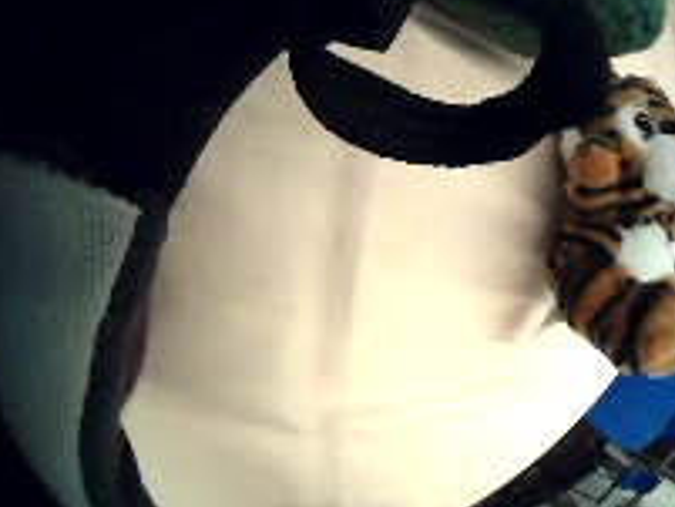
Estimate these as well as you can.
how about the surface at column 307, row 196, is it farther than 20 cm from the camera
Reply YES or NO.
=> NO
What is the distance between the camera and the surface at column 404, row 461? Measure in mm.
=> Roughly 131 mm
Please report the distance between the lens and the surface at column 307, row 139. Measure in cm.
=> Roughly 9.3 cm
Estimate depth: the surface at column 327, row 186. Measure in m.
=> Roughly 0.098 m
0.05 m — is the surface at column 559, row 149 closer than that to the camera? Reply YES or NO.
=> NO
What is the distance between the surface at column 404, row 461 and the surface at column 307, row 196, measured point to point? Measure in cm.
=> Roughly 16.8 cm
